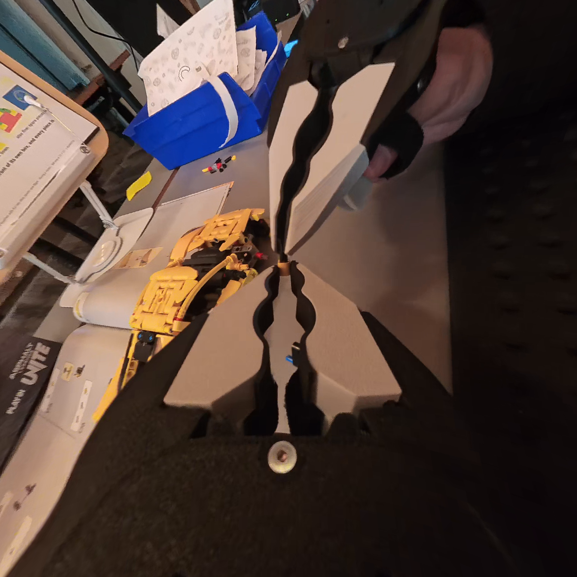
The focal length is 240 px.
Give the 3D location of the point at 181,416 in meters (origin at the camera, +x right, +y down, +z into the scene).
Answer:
(-0.027, 0.032, 0.060)

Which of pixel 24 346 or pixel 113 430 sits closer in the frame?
pixel 113 430

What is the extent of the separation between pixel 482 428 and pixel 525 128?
0.731 feet

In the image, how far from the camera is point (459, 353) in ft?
0.48

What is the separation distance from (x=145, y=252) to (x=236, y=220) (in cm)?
22.5

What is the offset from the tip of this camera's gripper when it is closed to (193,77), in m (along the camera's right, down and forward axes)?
(-0.181, -0.386, 0.308)

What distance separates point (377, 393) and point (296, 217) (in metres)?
0.09

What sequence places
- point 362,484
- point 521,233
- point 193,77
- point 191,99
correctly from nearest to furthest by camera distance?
1. point 362,484
2. point 521,233
3. point 191,99
4. point 193,77

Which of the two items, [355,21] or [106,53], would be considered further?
[106,53]

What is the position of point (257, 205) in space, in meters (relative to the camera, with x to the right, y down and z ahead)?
(-0.044, -0.116, 0.337)

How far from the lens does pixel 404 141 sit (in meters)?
0.13

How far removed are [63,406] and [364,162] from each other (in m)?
0.43

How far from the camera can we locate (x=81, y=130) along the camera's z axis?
0.38 metres

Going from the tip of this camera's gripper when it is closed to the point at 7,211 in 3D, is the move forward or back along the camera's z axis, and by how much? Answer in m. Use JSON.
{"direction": "forward", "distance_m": 0.164}

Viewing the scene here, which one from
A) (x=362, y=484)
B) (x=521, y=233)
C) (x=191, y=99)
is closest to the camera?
(x=362, y=484)

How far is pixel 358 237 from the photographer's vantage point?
0.23 meters

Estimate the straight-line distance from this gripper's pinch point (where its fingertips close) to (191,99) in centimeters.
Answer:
41.4

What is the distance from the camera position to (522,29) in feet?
0.50

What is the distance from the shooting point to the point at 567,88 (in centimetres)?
17.0

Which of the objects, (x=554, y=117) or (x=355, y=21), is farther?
(x=554, y=117)

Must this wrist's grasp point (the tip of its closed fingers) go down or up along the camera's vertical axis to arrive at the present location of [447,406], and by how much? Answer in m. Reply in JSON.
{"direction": "down", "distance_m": 0.045}

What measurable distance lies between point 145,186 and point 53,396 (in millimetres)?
477

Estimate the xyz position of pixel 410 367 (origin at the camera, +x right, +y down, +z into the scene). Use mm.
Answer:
(37, 24, 73)

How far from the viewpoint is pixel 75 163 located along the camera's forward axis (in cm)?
35.7

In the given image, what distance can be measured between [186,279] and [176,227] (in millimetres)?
242

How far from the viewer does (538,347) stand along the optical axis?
12.5 cm

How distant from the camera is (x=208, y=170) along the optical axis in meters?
0.46
